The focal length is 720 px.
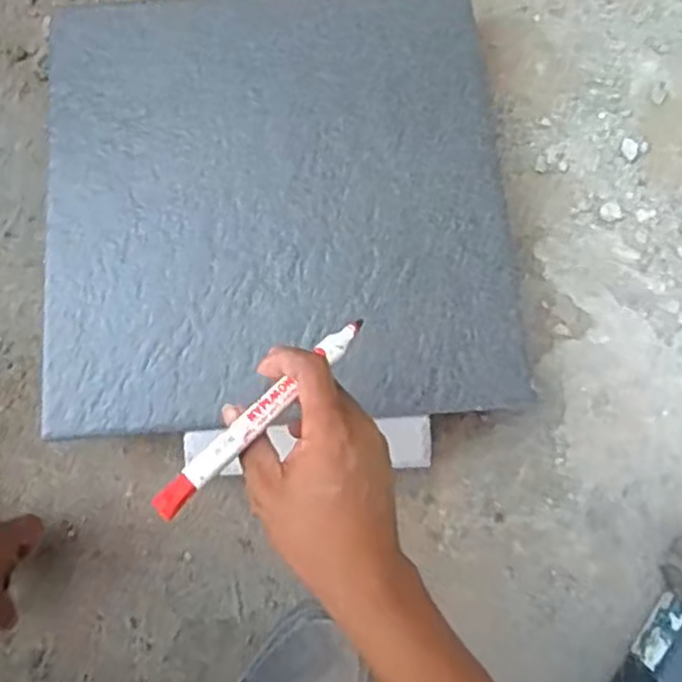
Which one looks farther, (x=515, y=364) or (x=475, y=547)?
(x=475, y=547)

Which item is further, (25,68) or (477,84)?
(25,68)

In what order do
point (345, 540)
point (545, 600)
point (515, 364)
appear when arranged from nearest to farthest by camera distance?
point (345, 540), point (515, 364), point (545, 600)

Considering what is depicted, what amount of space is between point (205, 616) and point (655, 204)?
55.7 centimetres

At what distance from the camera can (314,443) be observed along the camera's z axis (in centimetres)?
40.5

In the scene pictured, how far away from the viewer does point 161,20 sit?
2.086 feet

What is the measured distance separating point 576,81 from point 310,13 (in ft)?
0.91

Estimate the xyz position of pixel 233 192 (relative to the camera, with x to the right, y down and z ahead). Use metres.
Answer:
(-0.095, -0.132, 0.616)

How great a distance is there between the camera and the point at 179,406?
0.59 m

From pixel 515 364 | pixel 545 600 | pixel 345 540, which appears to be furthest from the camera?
pixel 545 600

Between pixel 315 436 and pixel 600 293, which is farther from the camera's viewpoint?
pixel 600 293

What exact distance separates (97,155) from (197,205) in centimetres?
10.3

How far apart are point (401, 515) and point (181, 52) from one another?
469 millimetres

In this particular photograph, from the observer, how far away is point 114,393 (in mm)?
589

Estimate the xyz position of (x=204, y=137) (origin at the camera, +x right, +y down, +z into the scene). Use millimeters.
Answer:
(-124, -185, 623)

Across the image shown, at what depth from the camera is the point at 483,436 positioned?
69.0 centimetres

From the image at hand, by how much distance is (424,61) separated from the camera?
25.49 inches

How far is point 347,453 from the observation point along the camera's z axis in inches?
15.86

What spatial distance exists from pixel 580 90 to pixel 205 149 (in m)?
0.38

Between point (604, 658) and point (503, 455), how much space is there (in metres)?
0.17

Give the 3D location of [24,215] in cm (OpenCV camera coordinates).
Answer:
(-32.3, -12.8, 69.8)

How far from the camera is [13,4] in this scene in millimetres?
734

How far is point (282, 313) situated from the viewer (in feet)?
1.99
